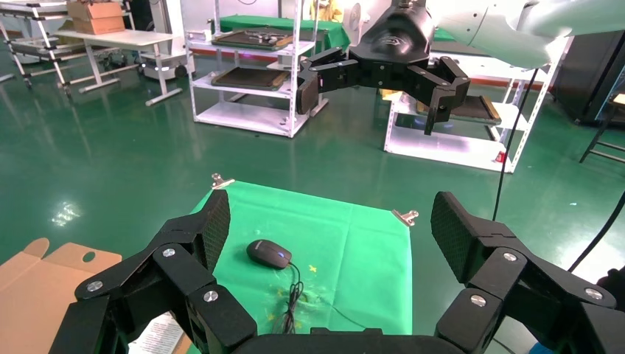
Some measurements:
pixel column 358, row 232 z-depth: 81.6 centimetres
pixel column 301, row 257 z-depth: 73.4 centimetres
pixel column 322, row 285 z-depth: 67.7 centimetres
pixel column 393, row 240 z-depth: 80.1 centimetres
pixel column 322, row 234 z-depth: 80.1 centimetres
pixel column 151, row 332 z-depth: 56.3 centimetres
